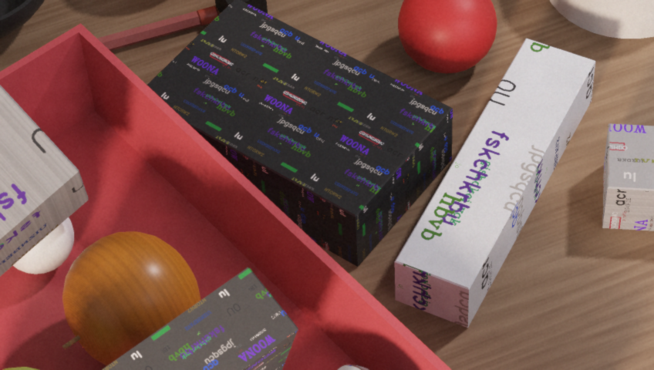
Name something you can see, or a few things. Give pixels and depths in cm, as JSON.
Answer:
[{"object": "box", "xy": [493, 183], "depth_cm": 108.8}]

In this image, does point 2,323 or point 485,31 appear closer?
point 2,323

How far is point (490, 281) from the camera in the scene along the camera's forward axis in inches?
42.68

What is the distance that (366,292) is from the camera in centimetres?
99.9

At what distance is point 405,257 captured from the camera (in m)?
1.058

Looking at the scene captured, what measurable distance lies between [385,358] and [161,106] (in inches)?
7.89

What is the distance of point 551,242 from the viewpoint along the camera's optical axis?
1108 mm

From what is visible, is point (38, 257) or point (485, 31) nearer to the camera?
point (38, 257)

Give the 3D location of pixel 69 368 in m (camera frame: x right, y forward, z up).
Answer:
(-0.145, 1.063, -0.103)

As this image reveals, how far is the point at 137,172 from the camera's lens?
45.29 inches

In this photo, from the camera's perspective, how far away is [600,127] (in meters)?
1.161

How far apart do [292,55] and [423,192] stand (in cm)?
11.4

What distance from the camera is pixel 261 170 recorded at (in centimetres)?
109.5

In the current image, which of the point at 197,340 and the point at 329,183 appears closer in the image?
the point at 197,340

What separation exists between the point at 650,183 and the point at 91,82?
344 mm

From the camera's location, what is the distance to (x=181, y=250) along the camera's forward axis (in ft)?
3.647

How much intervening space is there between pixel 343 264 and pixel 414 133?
0.087 meters

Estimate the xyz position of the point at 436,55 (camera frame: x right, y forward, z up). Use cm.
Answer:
(6.7, 116.0, 8.0)
